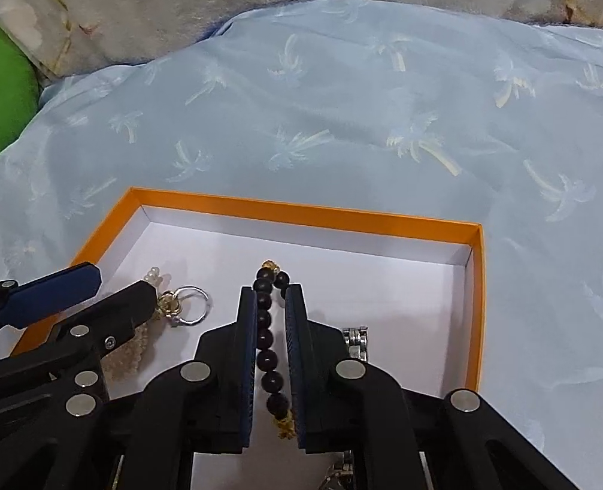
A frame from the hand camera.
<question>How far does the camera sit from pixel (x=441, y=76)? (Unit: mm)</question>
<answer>roughly 239 millimeters</answer>
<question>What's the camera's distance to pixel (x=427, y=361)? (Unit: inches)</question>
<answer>roughly 6.0 inches</answer>
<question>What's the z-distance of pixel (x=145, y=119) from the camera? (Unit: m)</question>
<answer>roughly 0.312 meters</answer>
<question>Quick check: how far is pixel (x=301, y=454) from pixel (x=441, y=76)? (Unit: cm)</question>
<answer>roughly 25.4 centimeters</answer>
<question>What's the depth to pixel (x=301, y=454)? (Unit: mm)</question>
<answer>roughly 135 millimeters</answer>
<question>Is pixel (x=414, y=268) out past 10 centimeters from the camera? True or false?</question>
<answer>true</answer>
